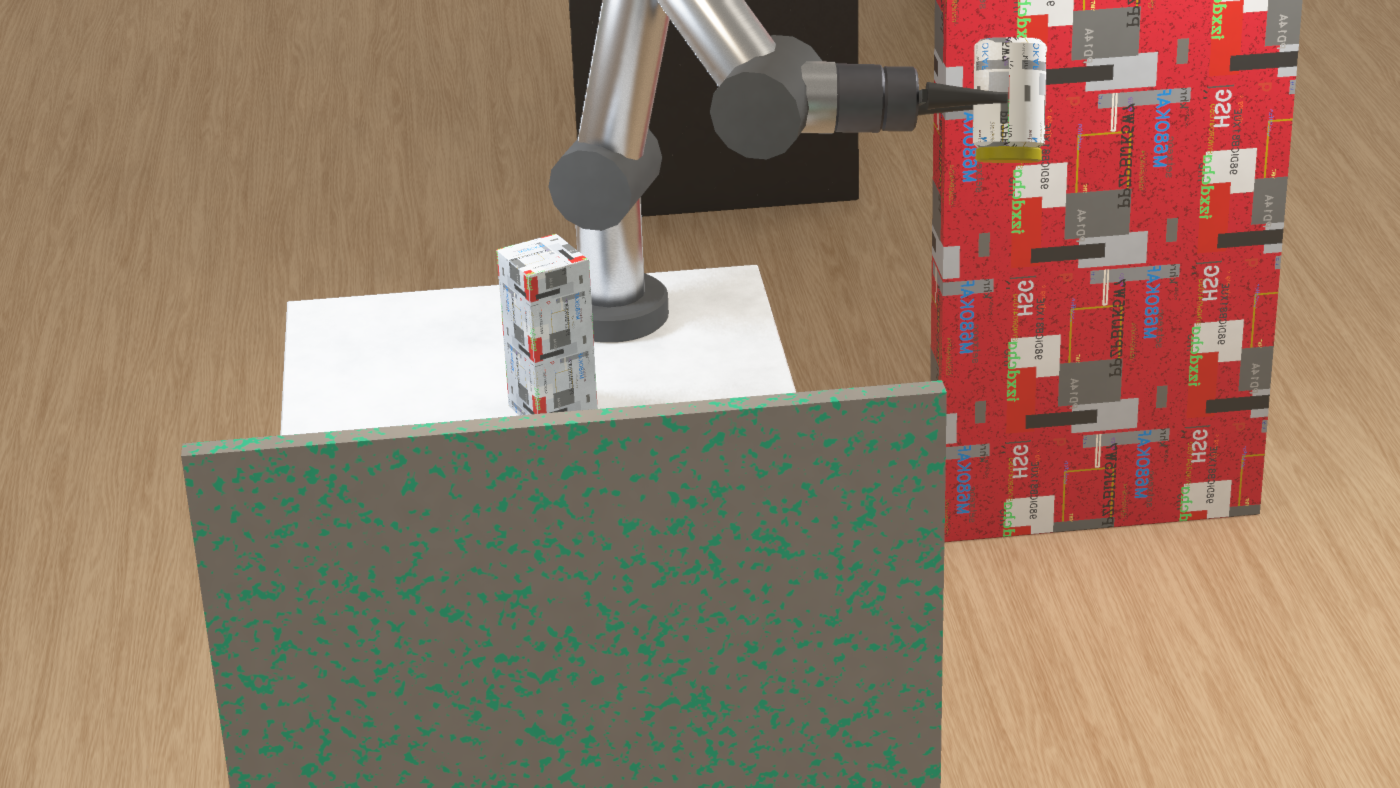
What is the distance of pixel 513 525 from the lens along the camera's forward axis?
2.126 m

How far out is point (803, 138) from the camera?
5273 millimetres

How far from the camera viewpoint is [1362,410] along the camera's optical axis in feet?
14.902

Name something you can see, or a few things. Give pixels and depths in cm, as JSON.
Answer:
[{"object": "jar", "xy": [1023, 106], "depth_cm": 286.6}]

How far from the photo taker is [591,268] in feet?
10.255

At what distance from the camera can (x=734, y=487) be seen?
2.132 m

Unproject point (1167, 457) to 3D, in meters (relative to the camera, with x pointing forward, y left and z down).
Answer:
(4.181, -0.739, 0.100)

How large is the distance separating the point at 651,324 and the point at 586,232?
137 millimetres

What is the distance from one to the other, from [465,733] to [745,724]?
237 millimetres

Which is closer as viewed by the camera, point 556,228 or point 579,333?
point 579,333

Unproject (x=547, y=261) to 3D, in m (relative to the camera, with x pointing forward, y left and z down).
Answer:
(2.885, 0.166, -0.145)

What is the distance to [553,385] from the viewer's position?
293.3cm

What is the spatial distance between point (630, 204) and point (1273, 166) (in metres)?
1.308

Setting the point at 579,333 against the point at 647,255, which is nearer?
the point at 579,333

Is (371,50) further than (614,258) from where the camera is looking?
Yes

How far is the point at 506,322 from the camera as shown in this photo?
2.948m

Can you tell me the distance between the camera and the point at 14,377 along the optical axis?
15.760 ft

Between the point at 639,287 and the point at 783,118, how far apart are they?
395mm
